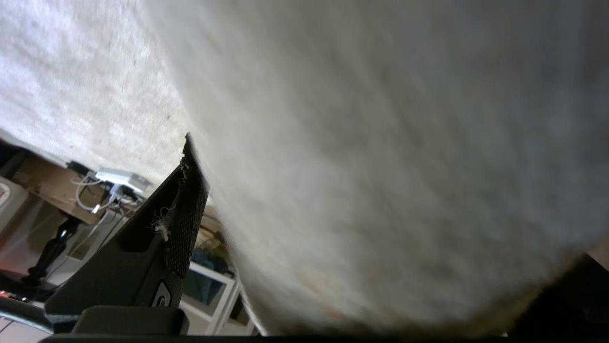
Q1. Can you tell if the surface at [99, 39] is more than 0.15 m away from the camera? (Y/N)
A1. Y

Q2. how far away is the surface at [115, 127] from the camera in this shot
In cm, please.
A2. That's 51.3 cm.

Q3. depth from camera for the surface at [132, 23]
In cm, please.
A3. It's 23.6 cm away.

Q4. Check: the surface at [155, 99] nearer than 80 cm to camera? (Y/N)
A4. Y

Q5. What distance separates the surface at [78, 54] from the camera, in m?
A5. 0.315 m or so.

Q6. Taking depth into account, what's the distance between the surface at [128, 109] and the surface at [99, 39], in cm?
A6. Looks like 15.3 cm.

